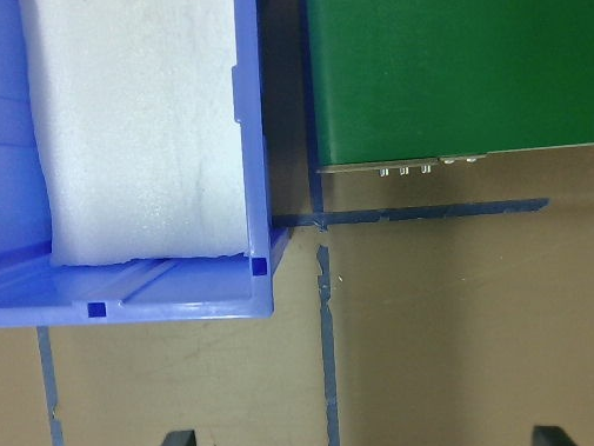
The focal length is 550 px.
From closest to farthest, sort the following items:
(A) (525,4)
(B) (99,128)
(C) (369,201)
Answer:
(A) (525,4) < (B) (99,128) < (C) (369,201)

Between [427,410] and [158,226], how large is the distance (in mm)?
269

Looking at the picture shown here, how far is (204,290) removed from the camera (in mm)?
338

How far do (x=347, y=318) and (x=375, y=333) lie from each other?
0.027 metres

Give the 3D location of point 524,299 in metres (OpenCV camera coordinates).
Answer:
(0.186, 0.063, 0.439)

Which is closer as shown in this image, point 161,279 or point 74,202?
point 161,279

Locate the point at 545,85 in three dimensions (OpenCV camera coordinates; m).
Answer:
(0.160, -0.089, 0.350)

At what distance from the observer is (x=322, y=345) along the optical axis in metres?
0.453

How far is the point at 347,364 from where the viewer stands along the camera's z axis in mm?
453

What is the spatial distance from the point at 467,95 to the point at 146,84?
0.227 metres

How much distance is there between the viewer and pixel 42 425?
474 millimetres

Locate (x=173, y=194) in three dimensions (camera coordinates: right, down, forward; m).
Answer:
(-0.092, -0.021, 0.412)

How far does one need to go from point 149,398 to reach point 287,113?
0.873 ft

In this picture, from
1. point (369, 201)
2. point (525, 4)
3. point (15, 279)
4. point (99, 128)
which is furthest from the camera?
point (369, 201)

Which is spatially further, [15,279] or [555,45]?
[15,279]

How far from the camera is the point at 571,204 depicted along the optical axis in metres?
0.429

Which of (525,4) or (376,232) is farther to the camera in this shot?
(376,232)

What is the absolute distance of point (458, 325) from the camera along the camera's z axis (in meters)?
0.444

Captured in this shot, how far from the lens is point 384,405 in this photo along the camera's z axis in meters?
0.455

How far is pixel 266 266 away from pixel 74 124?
0.667 feet

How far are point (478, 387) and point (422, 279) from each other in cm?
10.5

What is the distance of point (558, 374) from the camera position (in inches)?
17.50

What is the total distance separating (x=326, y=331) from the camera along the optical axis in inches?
17.76
